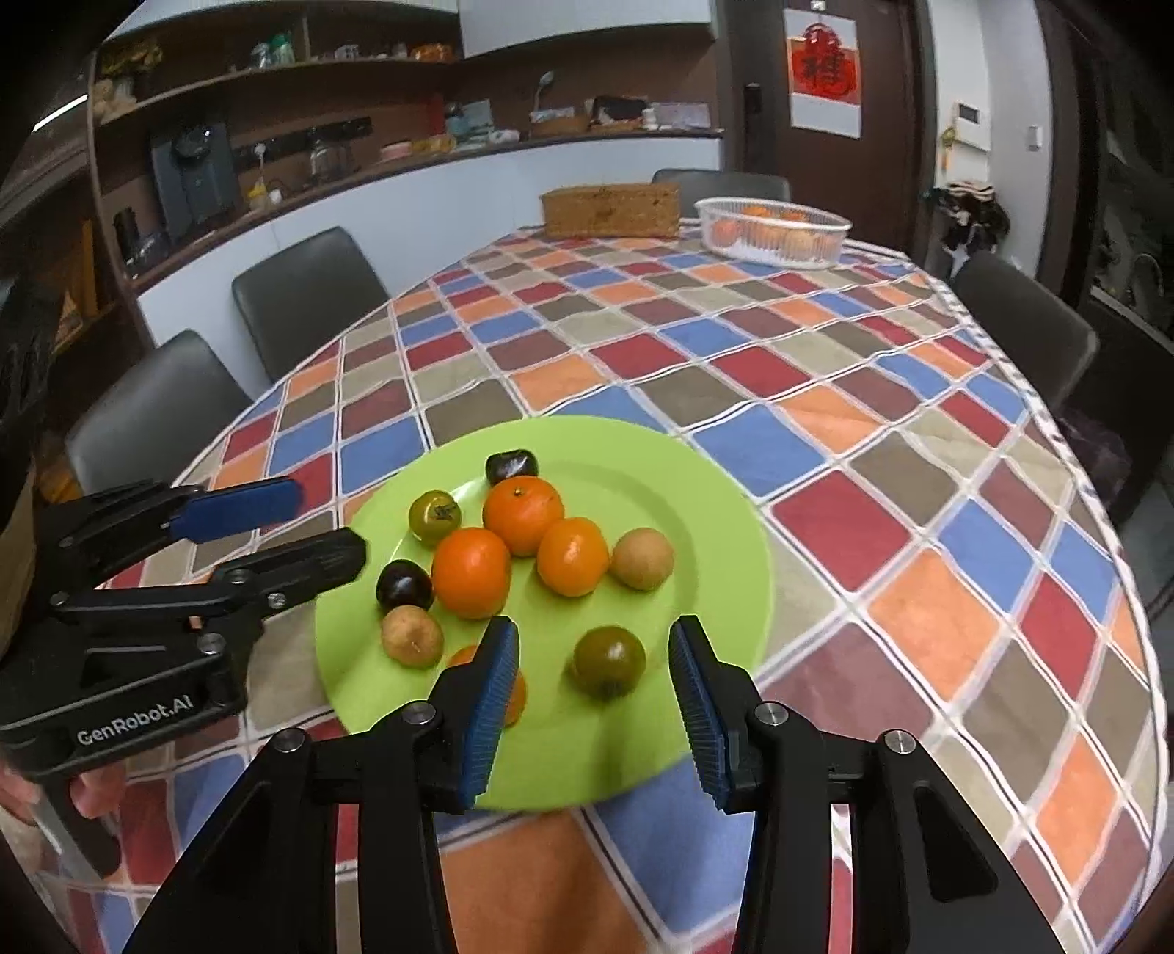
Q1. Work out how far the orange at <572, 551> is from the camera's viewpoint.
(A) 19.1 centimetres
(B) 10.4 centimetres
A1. (A) 19.1 centimetres

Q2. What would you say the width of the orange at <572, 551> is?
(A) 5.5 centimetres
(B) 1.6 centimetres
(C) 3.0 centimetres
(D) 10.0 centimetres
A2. (C) 3.0 centimetres

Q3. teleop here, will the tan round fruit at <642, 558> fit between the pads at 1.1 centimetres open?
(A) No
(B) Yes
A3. (A) No

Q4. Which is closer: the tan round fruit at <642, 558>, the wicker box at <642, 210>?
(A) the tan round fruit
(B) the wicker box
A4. (A) the tan round fruit

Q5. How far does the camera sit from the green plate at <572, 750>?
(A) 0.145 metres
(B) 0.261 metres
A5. (A) 0.145 metres

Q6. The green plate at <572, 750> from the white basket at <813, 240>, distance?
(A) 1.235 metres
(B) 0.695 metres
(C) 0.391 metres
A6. (B) 0.695 metres

